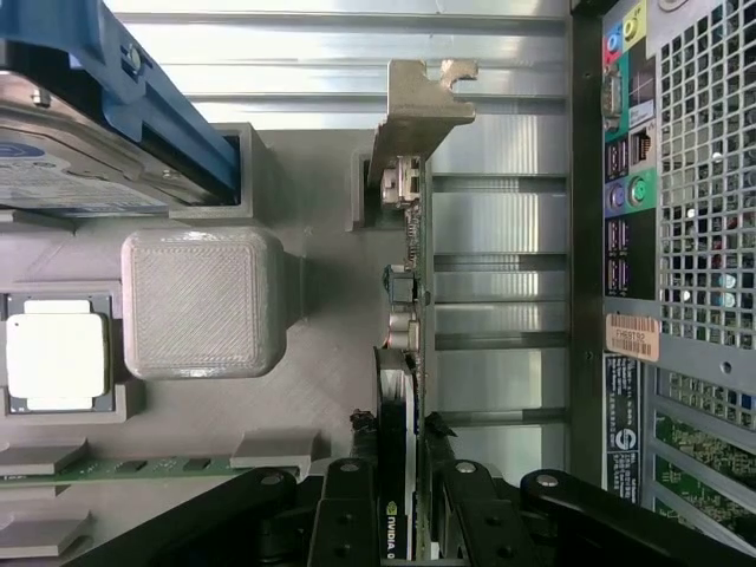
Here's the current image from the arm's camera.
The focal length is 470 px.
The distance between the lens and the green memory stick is 20.8 centimeters.
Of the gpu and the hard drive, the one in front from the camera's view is the hard drive.
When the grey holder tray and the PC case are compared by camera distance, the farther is the grey holder tray.
